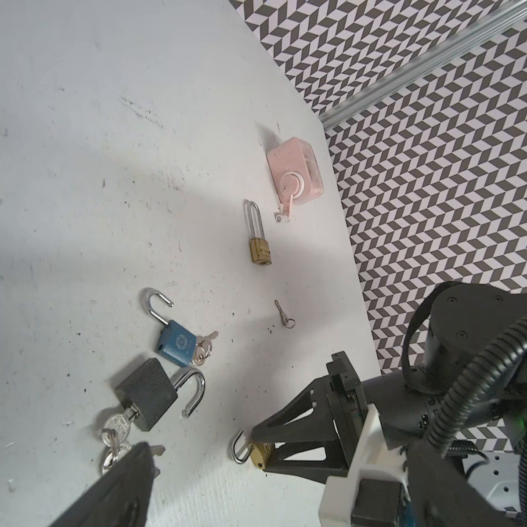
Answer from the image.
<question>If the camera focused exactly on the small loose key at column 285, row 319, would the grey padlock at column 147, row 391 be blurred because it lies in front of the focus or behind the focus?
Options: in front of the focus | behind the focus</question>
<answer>in front of the focus</answer>
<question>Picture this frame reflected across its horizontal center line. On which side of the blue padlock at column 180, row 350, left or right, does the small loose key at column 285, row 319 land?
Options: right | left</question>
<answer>right</answer>
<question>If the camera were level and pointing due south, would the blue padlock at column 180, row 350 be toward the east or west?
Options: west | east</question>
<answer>east</answer>
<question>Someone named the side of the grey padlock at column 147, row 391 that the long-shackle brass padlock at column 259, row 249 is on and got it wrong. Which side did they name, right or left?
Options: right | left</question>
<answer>left</answer>
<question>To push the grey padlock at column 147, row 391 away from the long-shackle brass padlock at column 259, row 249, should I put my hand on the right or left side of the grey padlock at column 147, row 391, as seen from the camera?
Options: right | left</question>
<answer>right</answer>
